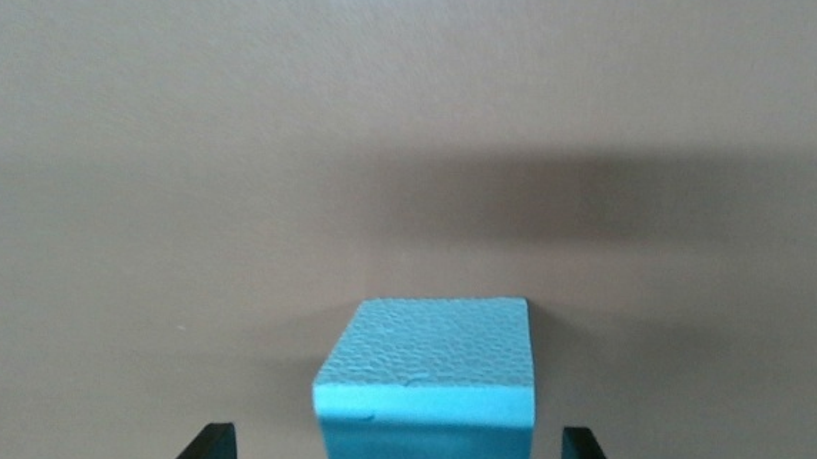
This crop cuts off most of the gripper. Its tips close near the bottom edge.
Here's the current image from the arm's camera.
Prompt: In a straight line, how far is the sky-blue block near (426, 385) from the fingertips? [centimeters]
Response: 2.2 centimeters.

